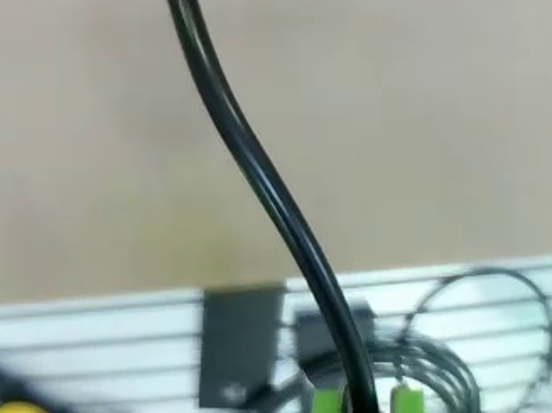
For this image, determine the depth of the point at 17,17. Report lengths in centimeters.
23.8 cm
Which one's nearer, the point at 167,331 or the point at 125,262?
the point at 125,262
Estimate depth: the point at 303,189. Report lengths in centimeters.
27.3 cm
How far into the scene is the point at 453,61, counting from the camera? Report lengths in centimeters.
26.0 cm
